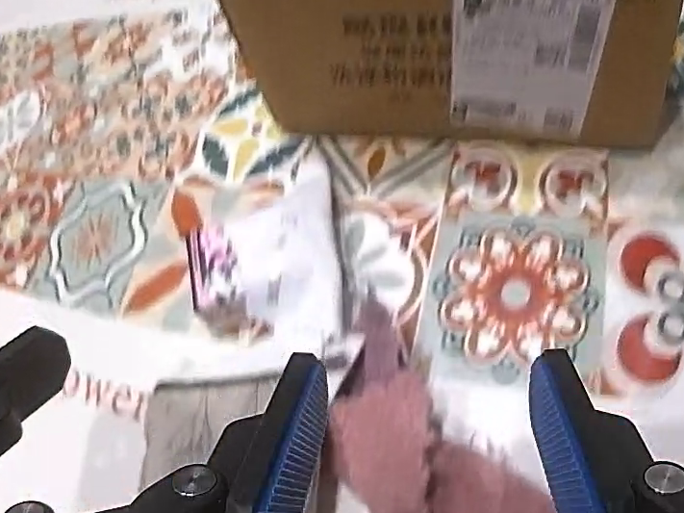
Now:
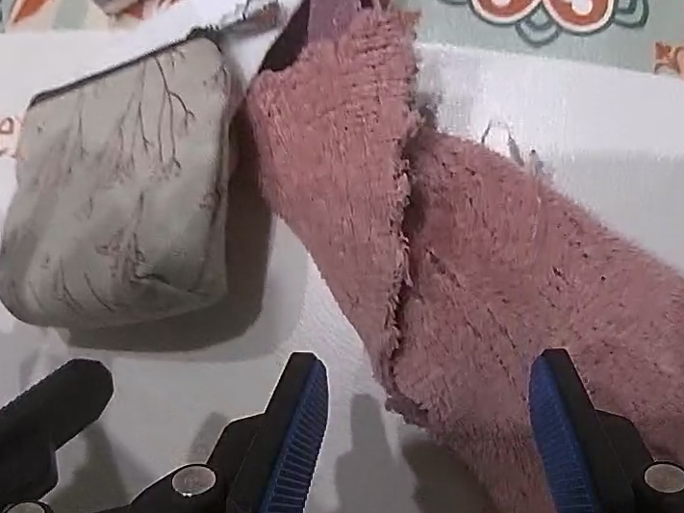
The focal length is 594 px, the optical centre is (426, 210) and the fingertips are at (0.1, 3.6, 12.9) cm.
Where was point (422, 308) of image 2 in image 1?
out of view
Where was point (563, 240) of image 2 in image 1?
[519, 499]
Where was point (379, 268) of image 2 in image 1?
out of view
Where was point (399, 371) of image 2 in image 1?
out of view
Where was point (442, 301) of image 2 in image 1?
out of view
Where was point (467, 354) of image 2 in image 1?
out of view
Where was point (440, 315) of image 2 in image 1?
out of view
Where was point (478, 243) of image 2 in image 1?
[468, 503]
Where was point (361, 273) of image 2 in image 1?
out of view
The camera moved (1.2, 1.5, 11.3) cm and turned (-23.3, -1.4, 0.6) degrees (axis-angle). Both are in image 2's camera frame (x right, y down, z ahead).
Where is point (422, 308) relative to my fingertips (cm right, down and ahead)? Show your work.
Match in image 1: out of view, so can't triangulate
Depth ≈ 14.1 cm
Right of the camera = (x - centre x) * depth / focal length = (422 - 426) * 14.1 / 594 = -0.1 cm
Down from the camera = (y - centre y) * depth / focal length = (308 - 210) * 14.1 / 594 = 2.3 cm
Offset = (right, down, depth) - fingertips = (-0.1, 2.3, 14.1) - (0.1, 3.6, 12.9) = (-0.2, -1.3, 1.2) cm
Between the fingers? maybe
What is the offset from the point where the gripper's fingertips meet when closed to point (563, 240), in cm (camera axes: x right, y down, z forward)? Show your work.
Match in image 1: (519, 499)
Lens distortion: too large to triangulate
Depth ≈ 14.5 cm
Right of the camera = (x - centre x) * depth / focal length = (563 - 426) * 14.5 / 594 = 3.3 cm
Down from the camera = (y - centre y) * depth / focal length = (240 - 210) * 14.5 / 594 = 0.7 cm
Offset = (right, down, depth) - fingertips = (3.3, 0.7, 14.5) - (0.1, 3.6, 12.9) = (3.2, -2.9, 1.6) cm
Between the fingers? no
